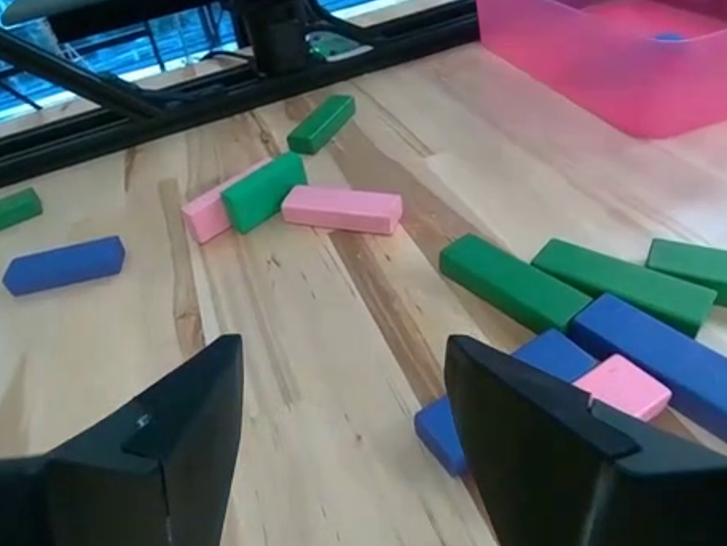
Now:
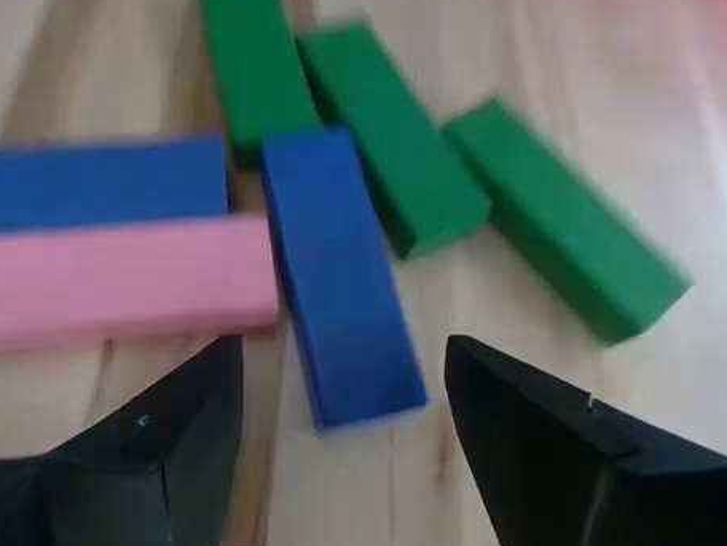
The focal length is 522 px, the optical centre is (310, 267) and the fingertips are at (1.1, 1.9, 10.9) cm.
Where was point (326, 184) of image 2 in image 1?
[632, 322]
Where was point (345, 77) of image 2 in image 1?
[578, 269]
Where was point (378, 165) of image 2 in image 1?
[643, 300]
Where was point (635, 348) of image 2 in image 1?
out of view
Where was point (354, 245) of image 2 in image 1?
[676, 343]
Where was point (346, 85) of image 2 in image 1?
[583, 272]
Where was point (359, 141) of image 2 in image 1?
[619, 295]
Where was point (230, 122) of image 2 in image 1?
[550, 320]
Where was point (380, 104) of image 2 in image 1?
[609, 272]
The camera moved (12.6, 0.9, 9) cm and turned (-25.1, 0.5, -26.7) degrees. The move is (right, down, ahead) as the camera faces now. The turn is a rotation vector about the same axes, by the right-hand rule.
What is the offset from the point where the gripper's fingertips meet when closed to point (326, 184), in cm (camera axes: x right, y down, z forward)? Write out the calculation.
Same point in image 1: (632, 322)
Lens distortion: small
Without the rotation = (632, 322) rotated by (25.1, -0.5, 26.7) degrees = (617, 237)
Parallax in x = 617 - 326 = 291 px
Pixels from centre = 617 - 310 = 307 px
Depth = (focal length * move right - pixels from centre * move ahead) / parallax = (522 * 12.6 - 307 * 9) / 291 = (6577.2 - 2763) / 291 = 3814.2 / 291 = 13.1 cm
Right of the camera = (x - centre x) * depth / focal length = (326 - 310) * 13.1 / 522 = 0.4 cm
Down from the camera = (y - centre y) * depth / focal length = (184 - 267) * 13.1 / 522 = -2.1 cm
From the fingertips = (right, down, depth) - fingertips = (0.4, -2.1, 13.1) - (1.1, 1.9, 10.9) = (-0.7, -4.0, 2.2) cm
Would the fingertips close on that exact spot? no
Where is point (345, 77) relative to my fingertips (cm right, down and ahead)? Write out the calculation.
Same point in image 1: (578, 269)
Lens distortion: small
Without the rotation = (578, 269) rotated by (25.1, -0.5, 26.7) degrees = (607, 167)
Parallax in x = 607 - 345 = 262 px
Pixels from centre = 607 - 310 = 297 px
Depth = (focal length * move right - pixels from centre * move ahead) / parallax = (522 * 12.6 - 297 * 9) / 262 = (6577.2 - 2673) / 262 = 3904.2 / 262 = 14.9 cm
Right of the camera = (x - centre x) * depth / focal length = (345 - 310) * 14.9 / 522 = 1.0 cm
Down from the camera = (y - centre y) * depth / focal length = (77 - 267) * 14.9 / 522 = -5.4 cm
From the fingertips = (right, down, depth) - fingertips = (1.0, -5.4, 14.9) - (1.1, 1.9, 10.9) = (-0.1, -7.3, 4.0) cm
Would the fingertips close on that exact spot? no
